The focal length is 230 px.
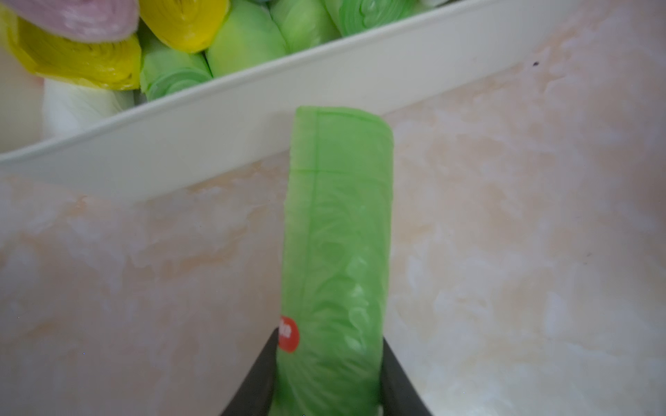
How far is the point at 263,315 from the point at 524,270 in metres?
0.163

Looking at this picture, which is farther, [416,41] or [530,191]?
[530,191]

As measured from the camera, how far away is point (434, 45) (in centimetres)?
11.7

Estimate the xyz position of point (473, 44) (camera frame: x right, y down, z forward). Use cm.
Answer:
(8.1, -8.4, 12.8)

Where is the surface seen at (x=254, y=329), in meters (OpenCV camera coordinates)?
(-0.042, 0.067, 0.137)

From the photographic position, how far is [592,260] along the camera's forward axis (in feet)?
0.474

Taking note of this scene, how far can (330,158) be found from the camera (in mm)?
74

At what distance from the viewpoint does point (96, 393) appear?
0.427 feet

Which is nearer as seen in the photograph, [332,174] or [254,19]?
[332,174]

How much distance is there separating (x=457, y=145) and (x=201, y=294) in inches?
7.69

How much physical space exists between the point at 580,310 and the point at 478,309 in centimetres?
6.0

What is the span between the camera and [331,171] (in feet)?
0.241

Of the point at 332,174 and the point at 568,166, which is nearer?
the point at 332,174

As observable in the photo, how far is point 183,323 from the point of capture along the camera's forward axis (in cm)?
13.9

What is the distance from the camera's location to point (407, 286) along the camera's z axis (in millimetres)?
142

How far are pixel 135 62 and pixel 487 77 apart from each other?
243mm

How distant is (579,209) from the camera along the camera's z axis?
0.153m

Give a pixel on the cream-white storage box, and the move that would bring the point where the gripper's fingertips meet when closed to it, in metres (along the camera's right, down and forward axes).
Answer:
(201, 144), offset (-0.064, -0.080, 0.024)
